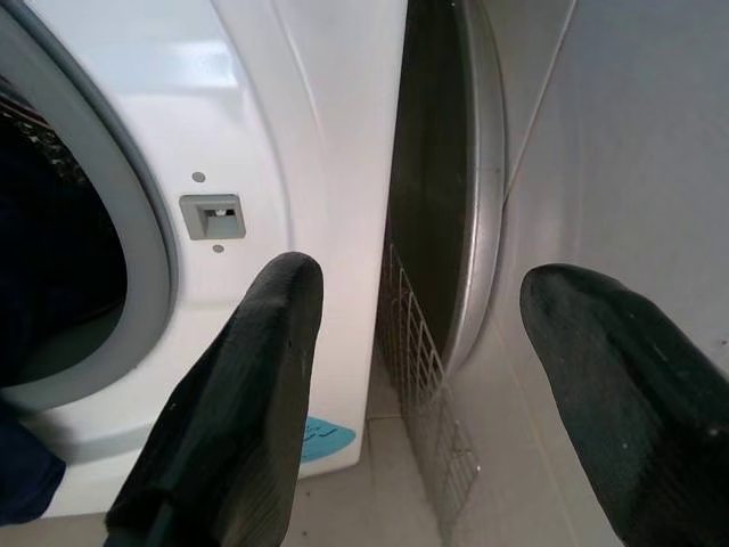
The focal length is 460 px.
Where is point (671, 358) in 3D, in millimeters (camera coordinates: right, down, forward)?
(42, 12, 61)

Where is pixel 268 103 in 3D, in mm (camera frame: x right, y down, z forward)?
(-37, -66, 185)

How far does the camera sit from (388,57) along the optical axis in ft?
0.575

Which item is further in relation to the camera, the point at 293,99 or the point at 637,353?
the point at 293,99

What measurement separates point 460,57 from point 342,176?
13.4 cm

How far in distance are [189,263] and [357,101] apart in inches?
5.04

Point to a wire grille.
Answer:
(423, 376)

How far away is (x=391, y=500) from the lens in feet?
1.866

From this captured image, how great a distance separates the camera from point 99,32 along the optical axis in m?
0.165

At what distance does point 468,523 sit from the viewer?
19.35 inches

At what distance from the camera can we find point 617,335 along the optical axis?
68mm

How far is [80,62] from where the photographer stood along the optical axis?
0.173 metres

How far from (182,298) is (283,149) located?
11.9 centimetres

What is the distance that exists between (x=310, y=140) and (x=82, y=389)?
9.89 inches

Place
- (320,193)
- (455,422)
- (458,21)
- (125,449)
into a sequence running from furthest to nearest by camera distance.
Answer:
(455,422)
(125,449)
(458,21)
(320,193)

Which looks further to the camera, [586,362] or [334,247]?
[334,247]

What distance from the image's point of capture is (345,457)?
56.6cm

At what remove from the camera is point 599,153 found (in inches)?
9.40
